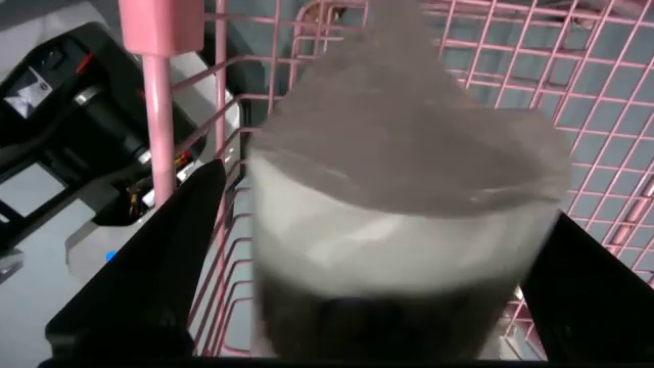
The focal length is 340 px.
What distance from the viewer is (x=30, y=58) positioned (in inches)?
23.06

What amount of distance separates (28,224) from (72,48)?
0.300 metres

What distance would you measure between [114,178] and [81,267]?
26.4cm

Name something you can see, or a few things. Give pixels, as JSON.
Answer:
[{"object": "soft pack", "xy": [409, 236]}]

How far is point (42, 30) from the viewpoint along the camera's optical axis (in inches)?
20.69

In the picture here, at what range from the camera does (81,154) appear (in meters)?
0.623

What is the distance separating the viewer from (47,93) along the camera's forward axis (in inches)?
24.09

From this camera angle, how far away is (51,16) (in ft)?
1.699

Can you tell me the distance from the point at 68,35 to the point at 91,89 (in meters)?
0.090

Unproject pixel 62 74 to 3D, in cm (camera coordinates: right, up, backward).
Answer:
(-45.4, 19.4, -59.4)

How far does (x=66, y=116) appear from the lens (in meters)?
0.610

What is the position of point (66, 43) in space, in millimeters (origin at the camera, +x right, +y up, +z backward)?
(-430, 238, -571)

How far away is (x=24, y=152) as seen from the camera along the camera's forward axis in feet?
1.926

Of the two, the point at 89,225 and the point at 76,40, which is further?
the point at 89,225

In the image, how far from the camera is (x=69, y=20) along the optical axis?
1.728 ft

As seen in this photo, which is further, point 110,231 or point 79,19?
point 110,231

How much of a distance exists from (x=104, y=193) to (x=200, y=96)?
1.288 feet
